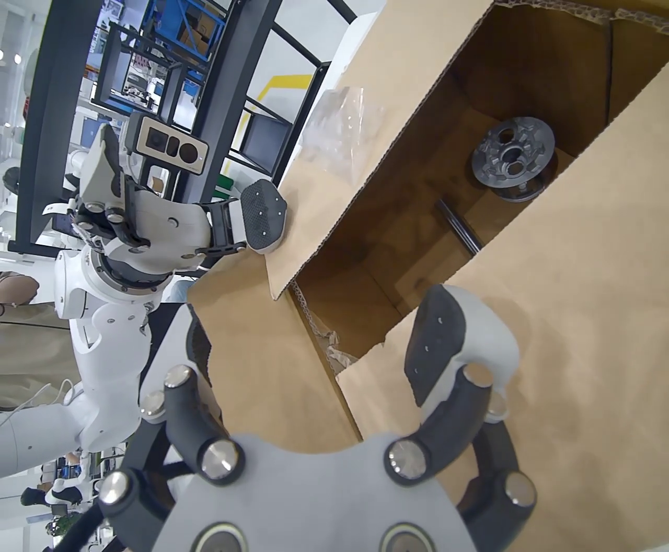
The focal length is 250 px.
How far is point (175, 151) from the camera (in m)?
0.230
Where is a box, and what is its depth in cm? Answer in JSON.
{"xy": [572, 267], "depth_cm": 8.8}
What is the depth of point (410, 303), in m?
0.300
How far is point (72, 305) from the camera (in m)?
0.242
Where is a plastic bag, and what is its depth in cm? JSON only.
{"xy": [342, 127], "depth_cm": 17.8}
